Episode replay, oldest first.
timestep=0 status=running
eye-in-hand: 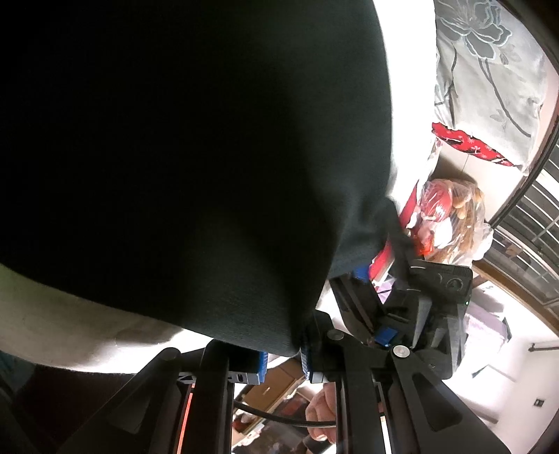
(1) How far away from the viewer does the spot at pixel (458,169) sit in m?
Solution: approx. 0.711 m
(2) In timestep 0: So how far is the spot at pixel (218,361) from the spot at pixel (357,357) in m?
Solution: approx. 0.049 m
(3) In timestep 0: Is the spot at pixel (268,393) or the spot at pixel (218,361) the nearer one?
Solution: the spot at pixel (218,361)
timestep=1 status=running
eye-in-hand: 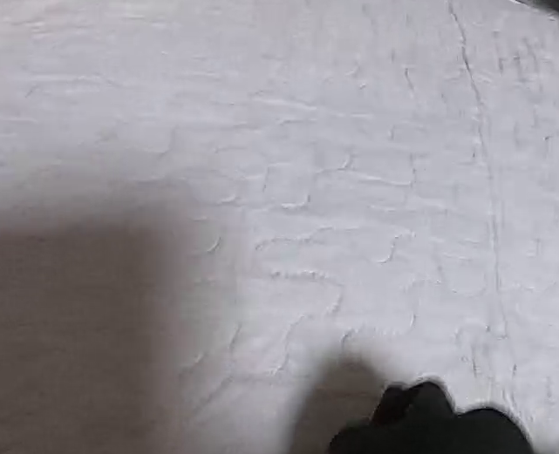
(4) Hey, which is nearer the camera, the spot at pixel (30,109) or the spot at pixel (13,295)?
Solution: the spot at pixel (13,295)
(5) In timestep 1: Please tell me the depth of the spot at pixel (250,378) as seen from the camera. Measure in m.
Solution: approx. 0.197 m
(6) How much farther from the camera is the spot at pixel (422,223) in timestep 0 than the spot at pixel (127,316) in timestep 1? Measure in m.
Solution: 0.632 m
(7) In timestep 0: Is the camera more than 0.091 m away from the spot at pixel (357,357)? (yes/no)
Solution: no
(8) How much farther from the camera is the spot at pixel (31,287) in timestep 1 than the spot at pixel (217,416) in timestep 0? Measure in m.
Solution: 0.171 m
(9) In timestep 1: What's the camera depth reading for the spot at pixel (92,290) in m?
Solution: approx. 0.215 m
